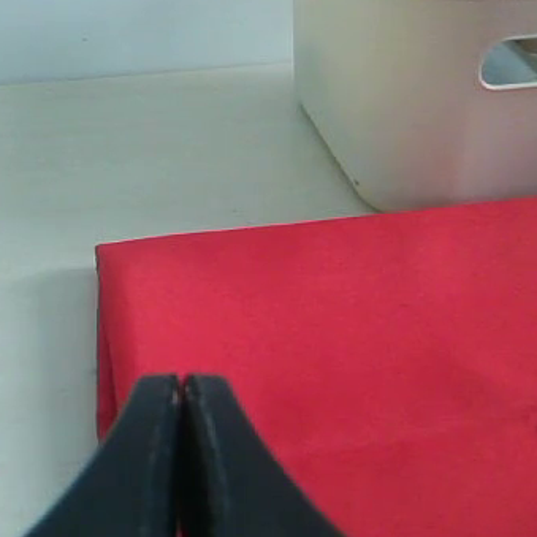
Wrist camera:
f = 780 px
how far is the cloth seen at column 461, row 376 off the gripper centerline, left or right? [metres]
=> right by 0.126
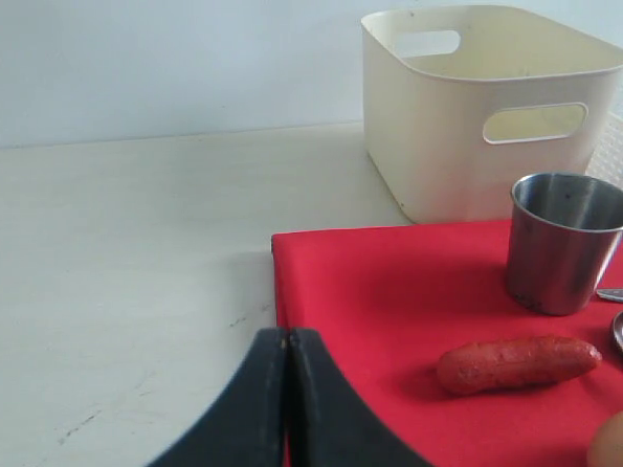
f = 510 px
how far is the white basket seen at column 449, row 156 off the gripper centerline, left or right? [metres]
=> right by 0.139
